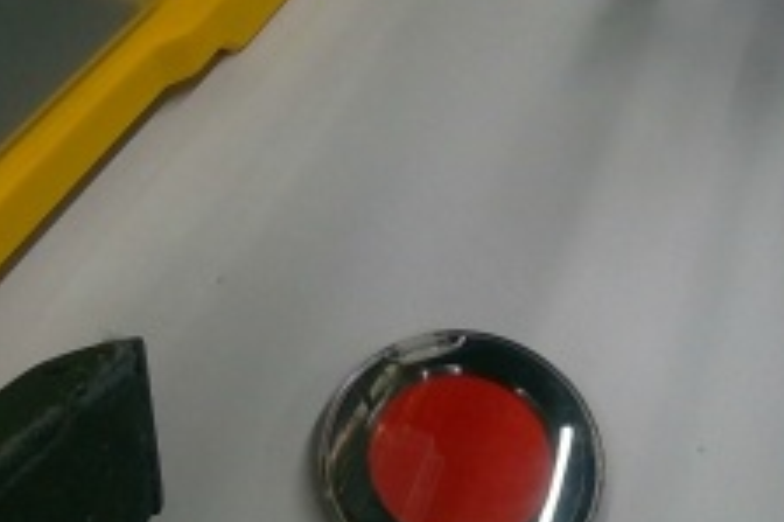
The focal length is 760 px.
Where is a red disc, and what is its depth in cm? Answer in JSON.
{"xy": [460, 450], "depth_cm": 17.1}
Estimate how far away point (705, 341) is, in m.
0.204
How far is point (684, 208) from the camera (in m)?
0.230
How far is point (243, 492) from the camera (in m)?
0.169
